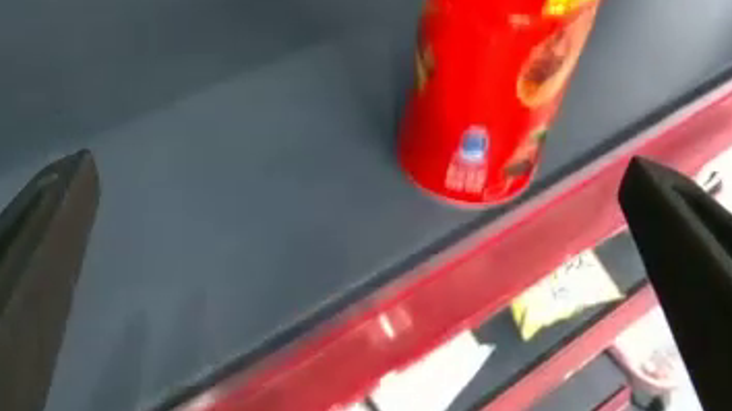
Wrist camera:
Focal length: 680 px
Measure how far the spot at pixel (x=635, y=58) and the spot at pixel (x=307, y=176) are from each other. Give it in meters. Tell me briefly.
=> Straight line: 0.198 m.
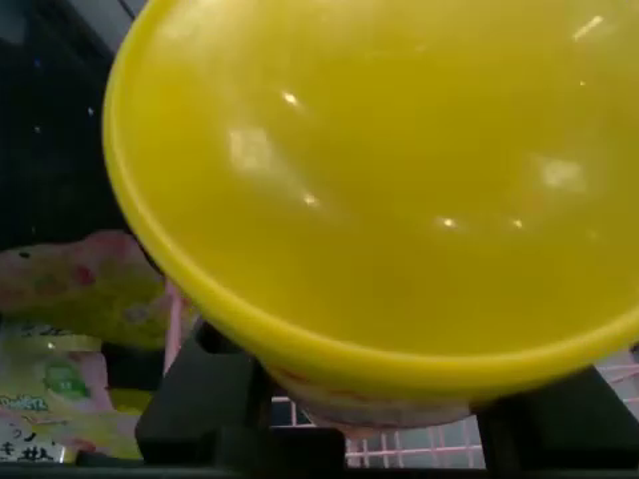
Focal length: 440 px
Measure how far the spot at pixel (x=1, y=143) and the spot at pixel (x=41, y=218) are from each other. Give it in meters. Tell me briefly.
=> Straight line: 0.069 m.
